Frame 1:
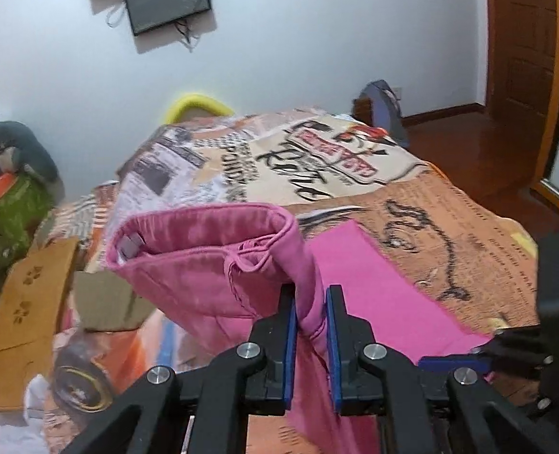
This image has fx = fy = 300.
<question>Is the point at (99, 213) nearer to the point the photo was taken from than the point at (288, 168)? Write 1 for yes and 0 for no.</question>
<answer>0</answer>
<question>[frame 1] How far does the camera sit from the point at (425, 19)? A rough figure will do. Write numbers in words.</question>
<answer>Fifty-four inches.</answer>
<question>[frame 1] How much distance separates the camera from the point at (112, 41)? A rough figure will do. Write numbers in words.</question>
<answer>Forty-three inches.</answer>
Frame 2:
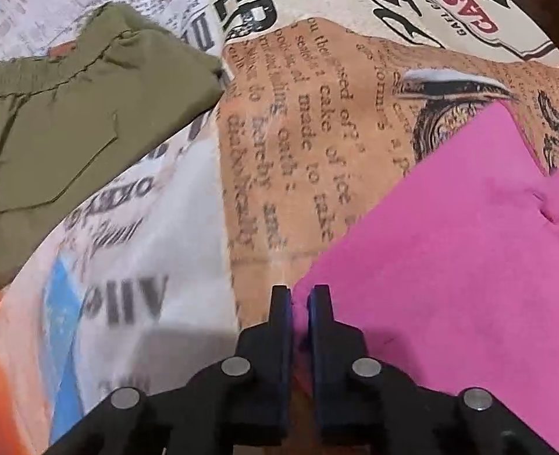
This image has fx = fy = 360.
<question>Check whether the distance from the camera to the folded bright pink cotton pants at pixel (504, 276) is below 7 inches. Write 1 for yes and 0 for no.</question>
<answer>1</answer>
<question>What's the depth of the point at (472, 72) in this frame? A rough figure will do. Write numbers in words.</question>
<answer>Eight inches.</answer>
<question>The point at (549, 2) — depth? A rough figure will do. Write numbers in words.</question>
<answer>Fifty-two inches.</answer>
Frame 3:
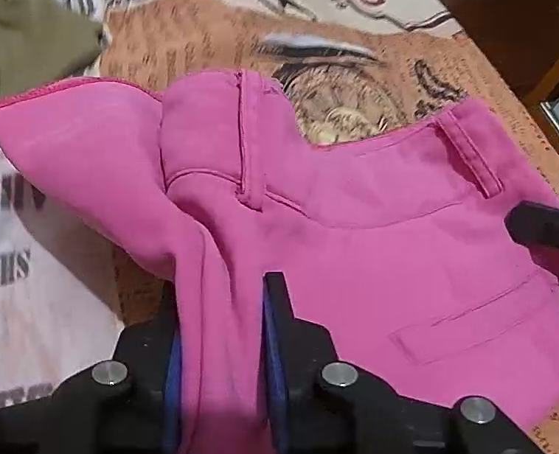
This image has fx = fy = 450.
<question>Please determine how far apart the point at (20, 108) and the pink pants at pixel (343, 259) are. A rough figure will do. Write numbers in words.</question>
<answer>Five inches.</answer>
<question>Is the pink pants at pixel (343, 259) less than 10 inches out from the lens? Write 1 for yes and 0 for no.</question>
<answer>1</answer>
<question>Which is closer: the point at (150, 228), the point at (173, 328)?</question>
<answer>The point at (173, 328).</answer>
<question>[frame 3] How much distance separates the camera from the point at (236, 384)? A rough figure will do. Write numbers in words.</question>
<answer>Four inches.</answer>
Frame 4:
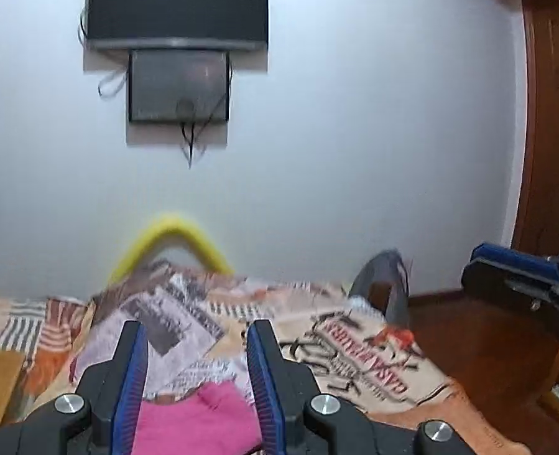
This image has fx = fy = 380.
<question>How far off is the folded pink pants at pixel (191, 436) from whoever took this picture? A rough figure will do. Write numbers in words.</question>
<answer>Nineteen inches.</answer>
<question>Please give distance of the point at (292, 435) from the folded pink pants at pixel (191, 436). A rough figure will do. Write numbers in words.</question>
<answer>Twenty inches.</answer>
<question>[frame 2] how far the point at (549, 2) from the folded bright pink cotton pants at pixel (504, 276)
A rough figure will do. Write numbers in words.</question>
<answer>Ninety-one inches.</answer>
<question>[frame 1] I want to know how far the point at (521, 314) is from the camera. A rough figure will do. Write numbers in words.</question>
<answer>Nine inches.</answer>
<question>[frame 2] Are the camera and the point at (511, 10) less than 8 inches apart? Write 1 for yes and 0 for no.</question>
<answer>0</answer>
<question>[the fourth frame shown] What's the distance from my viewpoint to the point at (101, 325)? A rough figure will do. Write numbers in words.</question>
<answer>Thirty inches.</answer>
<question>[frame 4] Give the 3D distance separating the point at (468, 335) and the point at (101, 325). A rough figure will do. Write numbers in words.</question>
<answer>Seventy-five inches.</answer>
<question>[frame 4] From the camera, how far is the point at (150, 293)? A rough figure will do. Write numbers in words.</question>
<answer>Thirty-three inches.</answer>
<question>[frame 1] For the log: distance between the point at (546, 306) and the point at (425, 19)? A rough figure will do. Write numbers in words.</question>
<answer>Eighty-two inches.</answer>
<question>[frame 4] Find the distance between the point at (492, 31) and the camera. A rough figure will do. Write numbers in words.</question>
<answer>Seventy-five inches.</answer>
